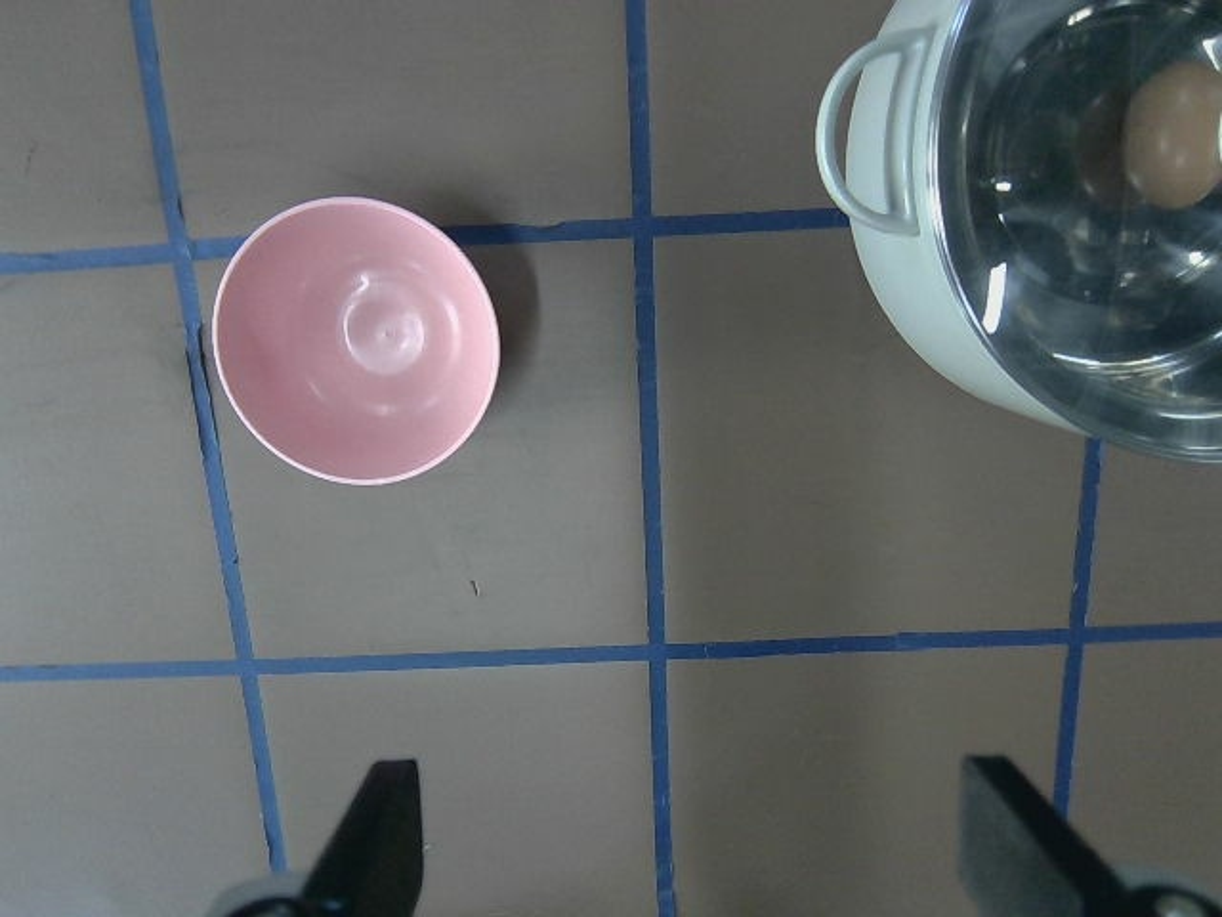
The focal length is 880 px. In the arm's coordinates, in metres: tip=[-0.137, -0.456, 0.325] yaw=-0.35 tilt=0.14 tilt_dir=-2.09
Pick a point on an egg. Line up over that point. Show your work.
Egg: at (1173, 123)
Going straight down, the gripper lands at: (653, 425)
Offset right in the image ≈ 0.212 m
Offset up in the image ≈ 0.142 m
Image right, in the arm's axes = (cos(yaw), sin(yaw)) = (cos(-0.35), sin(-0.35)) = (0.939, -0.343)
Image up, in the arm's axes = (-sin(yaw), cos(yaw)) = (0.343, 0.939)
Move = offset right * image right + offset up * image up = 0.212 * (0.939, -0.343) + 0.142 * (0.343, 0.939) = (0.248, 0.061) m
Target = tip + move = (-0.137, -0.456) + (0.248, 0.061) = (0.111, -0.395) m
Length of the move = sqrt(0.248^2 + 0.061^2) = 0.255 m
Lined up before the move (within 0.02 m)? 0.255 >= 0.02, so no
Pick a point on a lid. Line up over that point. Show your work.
Lid: at (1075, 172)
Going straight down, the gripper lands at: (653, 425)
Offset right in the image ≈ 0.185 m
Offset up in the image ≈ 0.125 m
Image right, in the arm's axes = (cos(yaw), sin(yaw)) = (cos(-0.35), sin(-0.35)) = (0.939, -0.343)
Image up, in the arm's axes = (-sin(yaw), cos(yaw)) = (0.343, 0.939)
Move = offset right * image right + offset up * image up = 0.185 * (0.939, -0.343) + 0.125 * (0.343, 0.939) = (0.217, 0.054) m
Target = tip + move = (-0.137, -0.456) + (0.217, 0.054) = (0.080, -0.402) m
Length of the move = sqrt(0.217^2 + 0.054^2) = 0.224 m
Lined up before the move (within 0.02 m)? 0.224 >= 0.02, so no
